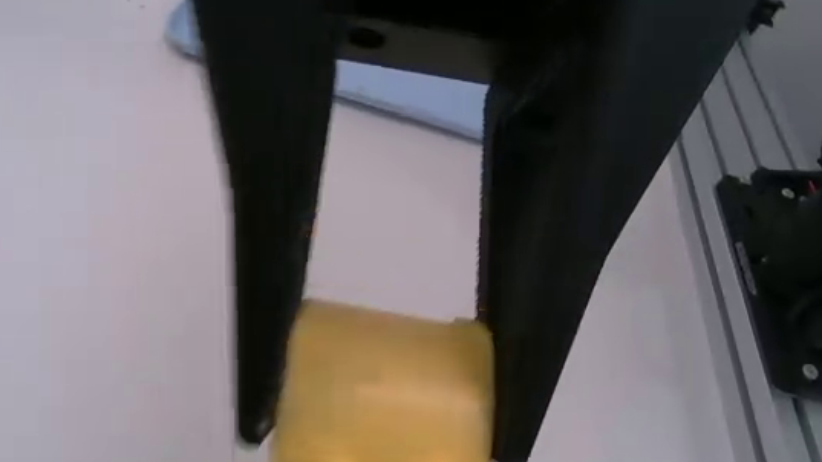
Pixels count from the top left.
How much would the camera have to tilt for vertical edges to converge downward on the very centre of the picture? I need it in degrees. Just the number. 45
